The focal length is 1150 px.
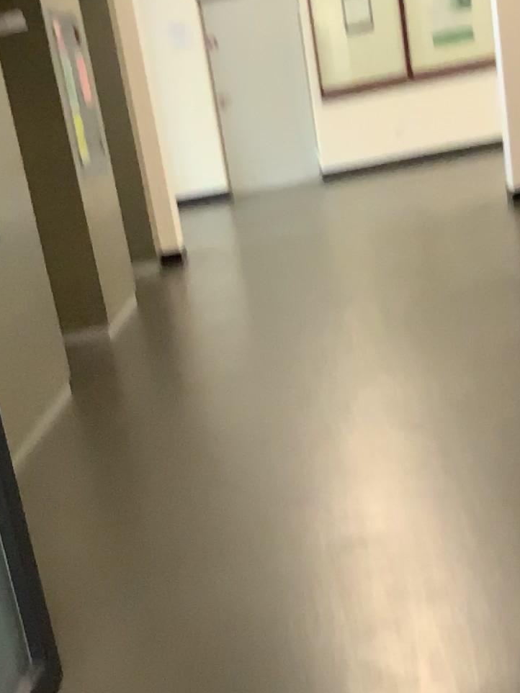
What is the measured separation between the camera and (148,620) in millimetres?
3007

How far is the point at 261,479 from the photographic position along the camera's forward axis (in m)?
3.90

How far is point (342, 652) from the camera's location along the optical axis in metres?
2.68

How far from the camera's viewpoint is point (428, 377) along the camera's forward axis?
15.6 ft

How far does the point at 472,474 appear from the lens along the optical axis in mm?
3637

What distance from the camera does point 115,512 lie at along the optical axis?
3.84 metres

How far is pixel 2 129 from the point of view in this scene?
4965 mm

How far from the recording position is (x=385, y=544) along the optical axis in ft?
10.6
